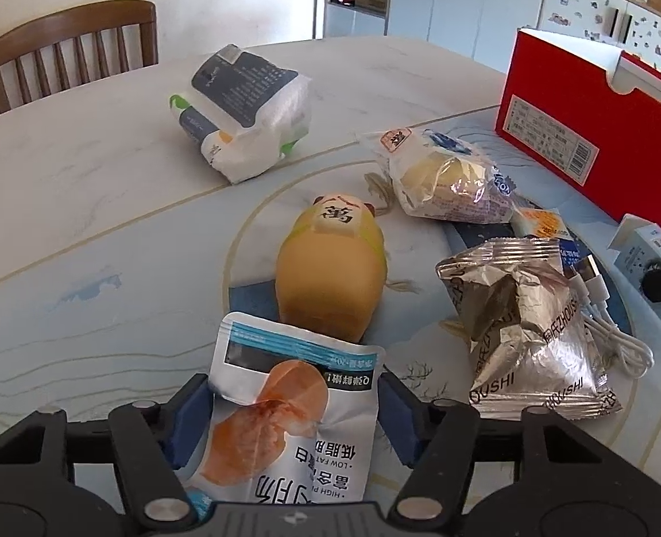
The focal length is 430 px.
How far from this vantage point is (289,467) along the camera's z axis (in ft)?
0.43

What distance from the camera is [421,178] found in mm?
247

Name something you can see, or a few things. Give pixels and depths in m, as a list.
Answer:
- white snack pouch (293, 414): 0.141 m
- yellow toy (330, 271): 0.172 m

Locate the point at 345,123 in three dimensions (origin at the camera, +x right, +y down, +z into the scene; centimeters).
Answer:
(1.4, -12.6, 36.2)

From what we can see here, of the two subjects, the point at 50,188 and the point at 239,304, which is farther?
the point at 50,188

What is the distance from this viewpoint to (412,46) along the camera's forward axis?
1.975 ft

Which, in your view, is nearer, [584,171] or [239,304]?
[239,304]

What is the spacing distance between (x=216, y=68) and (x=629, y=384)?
0.34m

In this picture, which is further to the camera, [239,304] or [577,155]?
[577,155]

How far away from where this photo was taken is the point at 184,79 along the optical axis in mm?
423

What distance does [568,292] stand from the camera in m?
0.18

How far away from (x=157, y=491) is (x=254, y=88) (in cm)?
26.1

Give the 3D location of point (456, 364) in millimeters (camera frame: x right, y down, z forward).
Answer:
(60, 45, 193)

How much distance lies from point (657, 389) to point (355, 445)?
186 millimetres

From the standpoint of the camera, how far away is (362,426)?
0.15 m

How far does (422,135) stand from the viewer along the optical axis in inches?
9.99

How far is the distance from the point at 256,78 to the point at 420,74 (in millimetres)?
300

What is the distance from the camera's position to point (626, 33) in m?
1.35
